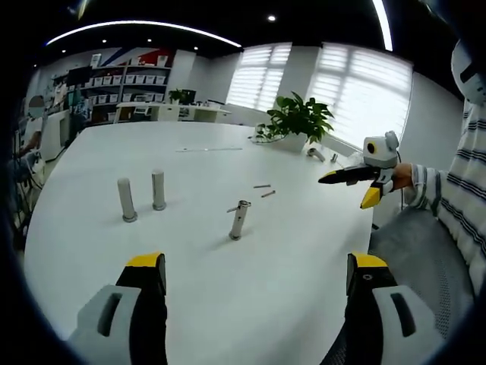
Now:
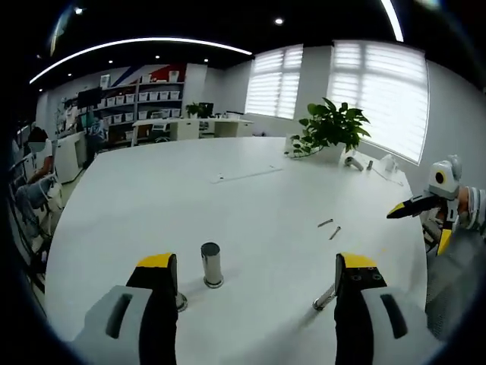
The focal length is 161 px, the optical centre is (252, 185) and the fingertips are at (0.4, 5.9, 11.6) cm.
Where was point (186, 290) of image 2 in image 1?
[138, 209]
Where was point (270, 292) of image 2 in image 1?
[198, 219]
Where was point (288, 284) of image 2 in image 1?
[214, 217]
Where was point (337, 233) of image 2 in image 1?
[271, 194]
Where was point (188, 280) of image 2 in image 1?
[141, 203]
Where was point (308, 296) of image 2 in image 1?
[227, 228]
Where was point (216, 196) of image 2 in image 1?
[177, 160]
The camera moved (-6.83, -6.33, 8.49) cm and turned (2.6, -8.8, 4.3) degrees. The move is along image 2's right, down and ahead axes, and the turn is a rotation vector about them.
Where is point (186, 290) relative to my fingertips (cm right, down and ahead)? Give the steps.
Same point in image 1: (138, 209)
Lens distortion: too large to triangulate
Depth by eye ~ 15.3 cm
Right of the camera ~ -8.1 cm
Down from the camera ~ 12.6 cm
From the fingertips = (right, down, depth) - fingertips = (-8.1, 12.6, 15.3) - (0.4, 5.9, 11.6) = (-8.5, 6.7, 3.7) cm
Would closing now pinch that exact spot? no
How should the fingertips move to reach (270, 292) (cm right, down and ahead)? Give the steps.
Same point in image 1: (198, 219)
Lens distortion: too large to triangulate
Depth by eye ~ 16.8 cm
Right of the camera ~ 2.2 cm
Down from the camera ~ 13.3 cm
From the fingertips = (right, down, depth) - fingertips = (2.2, 13.3, 16.8) - (0.4, 5.9, 11.6) = (1.8, 7.4, 5.2) cm
Would closing now pinch that exact spot? no
